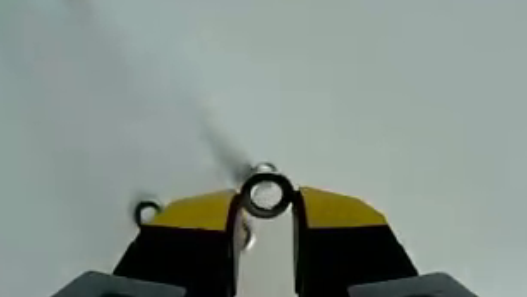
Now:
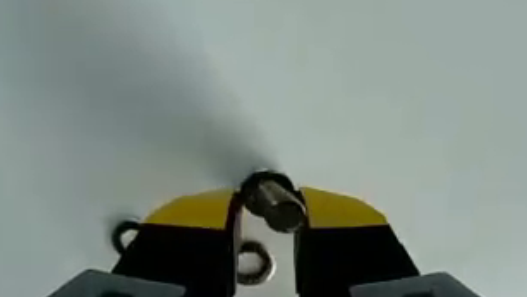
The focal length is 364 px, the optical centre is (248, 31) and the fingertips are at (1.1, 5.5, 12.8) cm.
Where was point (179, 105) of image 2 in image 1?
[190, 117]
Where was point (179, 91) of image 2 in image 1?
[191, 107]
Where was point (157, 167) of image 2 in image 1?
[170, 160]
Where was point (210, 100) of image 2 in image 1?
[218, 115]
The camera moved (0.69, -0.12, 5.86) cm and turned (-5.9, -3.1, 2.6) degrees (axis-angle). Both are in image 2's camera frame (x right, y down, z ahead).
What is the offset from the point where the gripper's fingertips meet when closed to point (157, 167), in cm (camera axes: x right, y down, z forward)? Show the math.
Same point in image 1: (170, 160)
Lens distortion: significant, but it mostly cancels in the depth
Without the rotation = (170, 160) rotated by (5.9, 3.1, -2.6) degrees = (197, 121)
Parallax in y = 121 - 167 = -46 px
Pixels from centre = 121 - 31 = 90 px
Depth = (focal length · move down - pixels from centre · move ahead) / parallax = (364 · (-0.12) - 90 · 5.86) / (-46) = (-43.68 - 527.4) / (-46) = -571.08 / (-46) = 12.4 cm
Right of the camera ≈ -3.4 cm
Down from the camera ≈ 5.0 cm
Offset = (right, down, depth) - fingertips = (-3.4, 5.0, 12.4) - (1.1, 5.5, 12.8) = (-4.5, -0.5, -0.4) cm
Between the fingers? maybe
